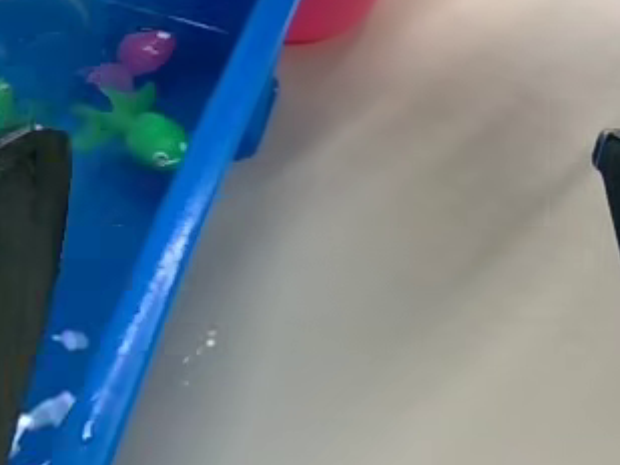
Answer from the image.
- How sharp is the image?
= The image is rather soft and blurry, with little fine detail.
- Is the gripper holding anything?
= No, the gripper is open with nothing between its fingers.
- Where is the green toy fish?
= The green toy fish is in the blue container, next to a pink toy.
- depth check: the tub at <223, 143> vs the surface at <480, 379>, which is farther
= surface at <480, 379>
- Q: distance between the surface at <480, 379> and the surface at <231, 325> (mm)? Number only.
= 79
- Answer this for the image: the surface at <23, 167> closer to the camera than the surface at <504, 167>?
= yes
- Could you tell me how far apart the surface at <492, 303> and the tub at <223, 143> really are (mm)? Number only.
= 122
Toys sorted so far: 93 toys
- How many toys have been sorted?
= 93 toys
